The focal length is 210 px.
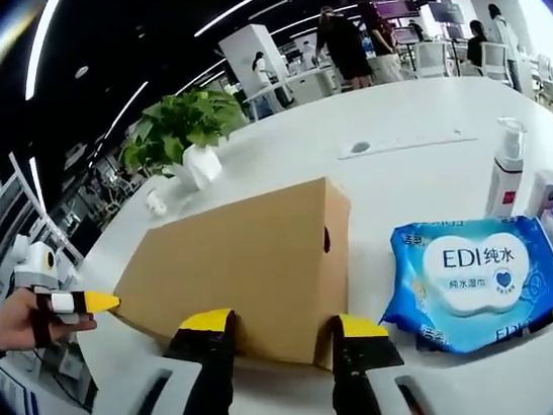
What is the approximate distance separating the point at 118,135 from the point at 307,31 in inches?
245.41

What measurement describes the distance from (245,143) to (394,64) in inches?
90.92

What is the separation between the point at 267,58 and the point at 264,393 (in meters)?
5.670

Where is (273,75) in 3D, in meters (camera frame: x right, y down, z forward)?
(-0.099, -3.238, 4.522)

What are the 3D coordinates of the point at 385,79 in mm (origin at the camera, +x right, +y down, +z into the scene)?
(1318, -1589, 2029)

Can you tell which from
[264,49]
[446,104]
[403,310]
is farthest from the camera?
[264,49]

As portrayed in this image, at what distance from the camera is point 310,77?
2597 millimetres

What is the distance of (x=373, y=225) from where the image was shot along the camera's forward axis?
0.241 m

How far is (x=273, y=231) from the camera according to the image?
155 mm

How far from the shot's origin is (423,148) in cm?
30.3

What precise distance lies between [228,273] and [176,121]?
50.1 centimetres

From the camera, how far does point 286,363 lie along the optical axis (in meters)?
0.087

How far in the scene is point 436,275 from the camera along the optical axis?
128mm

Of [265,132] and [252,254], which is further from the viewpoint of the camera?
[265,132]

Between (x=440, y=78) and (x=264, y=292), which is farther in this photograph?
(x=440, y=78)

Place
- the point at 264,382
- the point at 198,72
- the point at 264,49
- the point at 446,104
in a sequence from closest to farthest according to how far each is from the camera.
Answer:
1. the point at 264,382
2. the point at 446,104
3. the point at 264,49
4. the point at 198,72

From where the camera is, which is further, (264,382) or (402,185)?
(402,185)

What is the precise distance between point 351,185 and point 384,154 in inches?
3.98

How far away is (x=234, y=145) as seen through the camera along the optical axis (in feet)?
2.855

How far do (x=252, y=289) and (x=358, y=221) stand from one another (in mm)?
181

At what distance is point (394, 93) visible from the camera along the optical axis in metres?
0.582

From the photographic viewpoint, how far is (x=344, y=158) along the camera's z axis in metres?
0.388

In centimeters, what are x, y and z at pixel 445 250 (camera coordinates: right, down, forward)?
(14.3, 3.5, 13.7)
